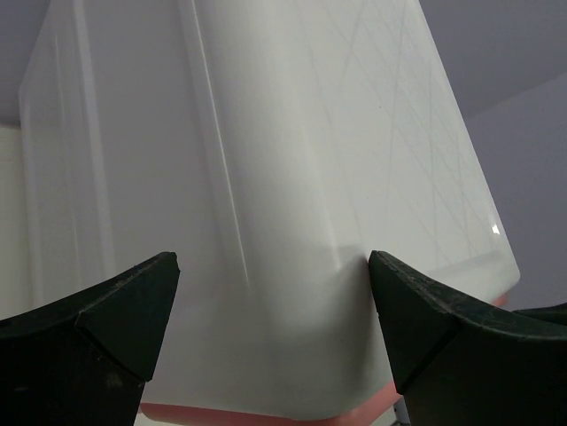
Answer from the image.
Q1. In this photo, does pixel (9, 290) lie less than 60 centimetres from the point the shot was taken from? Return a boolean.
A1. true

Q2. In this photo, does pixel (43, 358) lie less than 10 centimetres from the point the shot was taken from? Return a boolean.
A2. true

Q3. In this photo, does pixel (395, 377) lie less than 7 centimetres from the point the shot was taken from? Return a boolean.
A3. false

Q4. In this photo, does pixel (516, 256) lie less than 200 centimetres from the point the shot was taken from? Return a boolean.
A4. true

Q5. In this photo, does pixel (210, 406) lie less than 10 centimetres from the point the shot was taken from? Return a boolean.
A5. false

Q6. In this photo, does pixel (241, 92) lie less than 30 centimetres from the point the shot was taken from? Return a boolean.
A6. true

